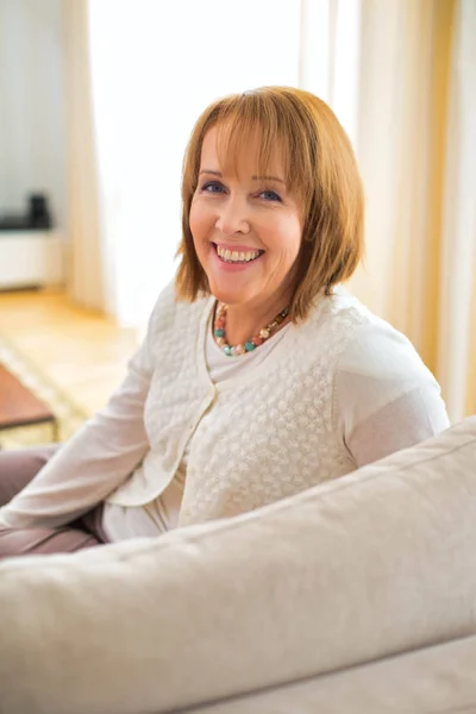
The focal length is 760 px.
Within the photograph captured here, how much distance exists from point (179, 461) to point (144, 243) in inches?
133

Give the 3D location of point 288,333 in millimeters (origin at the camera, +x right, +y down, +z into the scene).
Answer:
(76, -35, 1145)

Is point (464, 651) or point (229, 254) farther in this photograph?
point (229, 254)

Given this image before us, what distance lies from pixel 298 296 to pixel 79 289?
438cm

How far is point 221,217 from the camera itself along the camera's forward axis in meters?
1.14

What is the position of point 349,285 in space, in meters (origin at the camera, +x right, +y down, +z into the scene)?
(0.39, -0.25, 2.66)

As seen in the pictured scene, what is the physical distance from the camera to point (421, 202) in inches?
93.0

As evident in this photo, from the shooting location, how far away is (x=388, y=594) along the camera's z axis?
60 cm

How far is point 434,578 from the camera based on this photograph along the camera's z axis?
0.62 metres

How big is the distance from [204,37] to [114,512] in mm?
2806

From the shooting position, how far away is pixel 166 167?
13.3ft

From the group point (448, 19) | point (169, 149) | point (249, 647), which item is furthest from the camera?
point (169, 149)

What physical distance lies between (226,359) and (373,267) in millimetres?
1447

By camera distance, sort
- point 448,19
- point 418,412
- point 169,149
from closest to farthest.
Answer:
point 418,412, point 448,19, point 169,149

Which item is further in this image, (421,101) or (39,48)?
(39,48)

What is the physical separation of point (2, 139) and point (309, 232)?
524 centimetres

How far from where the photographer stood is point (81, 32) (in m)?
4.77

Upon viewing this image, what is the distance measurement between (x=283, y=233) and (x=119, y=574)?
2.24 feet

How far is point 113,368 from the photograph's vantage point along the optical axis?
12.8 feet

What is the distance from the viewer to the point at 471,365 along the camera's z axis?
7.50 feet

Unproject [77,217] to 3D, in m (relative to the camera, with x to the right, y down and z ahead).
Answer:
(-1.11, -0.97, 5.29)

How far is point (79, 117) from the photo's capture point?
5047 millimetres
